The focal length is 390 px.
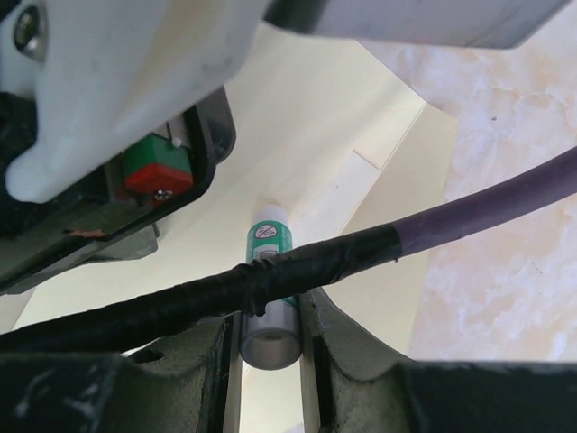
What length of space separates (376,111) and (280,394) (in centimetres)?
16.1

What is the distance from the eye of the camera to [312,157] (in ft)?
0.601

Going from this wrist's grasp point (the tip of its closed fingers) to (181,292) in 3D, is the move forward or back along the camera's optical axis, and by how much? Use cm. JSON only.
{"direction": "back", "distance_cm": 6.3}

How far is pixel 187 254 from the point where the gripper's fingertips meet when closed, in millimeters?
52

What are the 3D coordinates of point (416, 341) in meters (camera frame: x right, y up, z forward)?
(0.078, -0.075, 0.235)

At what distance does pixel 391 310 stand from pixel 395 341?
0.071 ft

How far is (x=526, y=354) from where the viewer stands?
0.266m

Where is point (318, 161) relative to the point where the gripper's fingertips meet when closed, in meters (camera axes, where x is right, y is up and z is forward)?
(0.019, 0.048, 0.036)

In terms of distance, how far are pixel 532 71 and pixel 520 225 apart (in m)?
0.086

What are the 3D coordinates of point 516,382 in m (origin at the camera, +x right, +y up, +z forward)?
(0.019, -0.014, 0.032)

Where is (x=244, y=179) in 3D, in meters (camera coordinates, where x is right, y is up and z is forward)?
(-0.020, 0.017, 0.178)

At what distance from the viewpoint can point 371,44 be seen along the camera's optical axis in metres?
0.176

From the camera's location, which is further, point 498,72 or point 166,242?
point 498,72

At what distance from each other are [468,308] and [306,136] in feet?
0.491

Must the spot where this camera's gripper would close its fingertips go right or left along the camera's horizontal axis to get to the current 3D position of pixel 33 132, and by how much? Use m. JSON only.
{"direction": "left", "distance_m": 0.024}

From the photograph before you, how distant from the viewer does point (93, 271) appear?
6.74 inches

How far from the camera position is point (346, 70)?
17.6 centimetres

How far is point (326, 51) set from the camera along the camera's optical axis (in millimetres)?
171

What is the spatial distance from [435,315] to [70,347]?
8.25 inches

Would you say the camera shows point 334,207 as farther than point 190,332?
Yes

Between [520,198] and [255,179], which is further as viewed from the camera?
[255,179]

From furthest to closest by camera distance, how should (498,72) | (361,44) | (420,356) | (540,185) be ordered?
(420,356)
(498,72)
(361,44)
(540,185)

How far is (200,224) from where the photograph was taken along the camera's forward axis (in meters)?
0.178

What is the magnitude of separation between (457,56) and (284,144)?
9.6cm

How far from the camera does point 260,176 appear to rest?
0.587 feet

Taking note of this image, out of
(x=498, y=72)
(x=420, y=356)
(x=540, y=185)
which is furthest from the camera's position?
(x=420, y=356)

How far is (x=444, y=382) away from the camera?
0.105 feet
